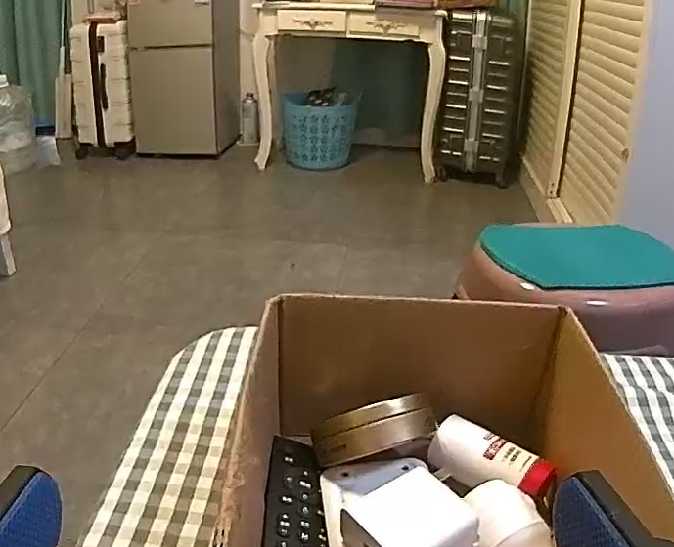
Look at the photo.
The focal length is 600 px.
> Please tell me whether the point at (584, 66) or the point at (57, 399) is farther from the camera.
the point at (584, 66)
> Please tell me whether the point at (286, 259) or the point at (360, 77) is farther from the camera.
the point at (360, 77)
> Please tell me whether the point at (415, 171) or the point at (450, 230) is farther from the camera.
the point at (415, 171)
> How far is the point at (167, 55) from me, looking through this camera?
2.45 m
